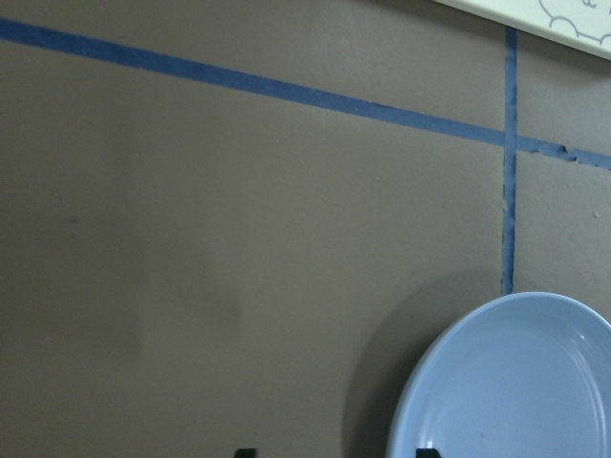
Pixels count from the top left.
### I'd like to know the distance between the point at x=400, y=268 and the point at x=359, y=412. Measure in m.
about 0.084 metres

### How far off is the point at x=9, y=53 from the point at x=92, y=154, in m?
about 0.056 metres

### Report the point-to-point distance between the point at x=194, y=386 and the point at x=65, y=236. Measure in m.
about 0.094 metres

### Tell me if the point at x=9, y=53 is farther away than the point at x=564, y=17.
no

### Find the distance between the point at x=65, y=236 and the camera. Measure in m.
about 0.203 metres

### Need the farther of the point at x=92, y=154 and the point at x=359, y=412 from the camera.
the point at x=359, y=412

